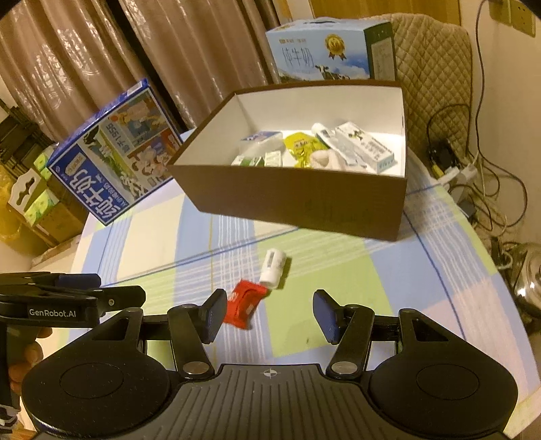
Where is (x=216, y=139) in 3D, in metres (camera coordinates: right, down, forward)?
(-0.103, -0.179, 0.452)

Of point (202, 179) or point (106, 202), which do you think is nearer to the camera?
point (202, 179)

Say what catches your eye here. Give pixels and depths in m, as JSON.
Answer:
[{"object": "small white bottle", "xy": [274, 267], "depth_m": 0.317}, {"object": "blue milk carton box", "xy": [114, 152], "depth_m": 0.429}, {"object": "red candy packet", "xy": [243, 303], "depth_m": 0.305}, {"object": "brown open box", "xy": [298, 200], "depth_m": 0.313}, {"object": "power strip", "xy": [463, 173], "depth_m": 0.514}, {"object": "light-blue milk box", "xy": [331, 50], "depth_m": 0.399}]

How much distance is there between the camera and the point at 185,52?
110.7 centimetres

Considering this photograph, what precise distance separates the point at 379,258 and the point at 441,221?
11.4 cm

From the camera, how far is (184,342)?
6.8cm

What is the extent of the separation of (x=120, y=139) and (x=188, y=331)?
1.618 feet

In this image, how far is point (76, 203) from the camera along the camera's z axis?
3.342 feet

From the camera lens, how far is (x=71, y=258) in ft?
3.230

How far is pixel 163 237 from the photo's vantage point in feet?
1.458

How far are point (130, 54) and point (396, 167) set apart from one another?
1.484 meters

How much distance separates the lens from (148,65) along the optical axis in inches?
44.32

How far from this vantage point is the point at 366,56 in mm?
357

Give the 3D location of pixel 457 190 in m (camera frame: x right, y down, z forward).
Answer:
(0.523, -0.121, 0.559)

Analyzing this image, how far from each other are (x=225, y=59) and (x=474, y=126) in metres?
1.312

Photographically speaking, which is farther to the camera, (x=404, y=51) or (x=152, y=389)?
(x=404, y=51)

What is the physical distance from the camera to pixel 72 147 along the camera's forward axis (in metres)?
0.367
